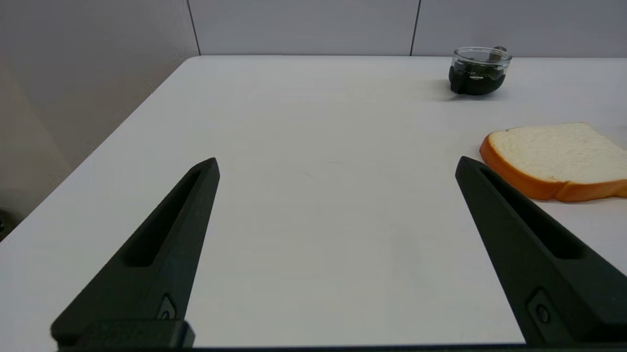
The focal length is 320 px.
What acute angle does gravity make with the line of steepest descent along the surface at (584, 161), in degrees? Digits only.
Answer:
89
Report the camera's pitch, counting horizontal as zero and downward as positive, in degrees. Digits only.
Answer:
39
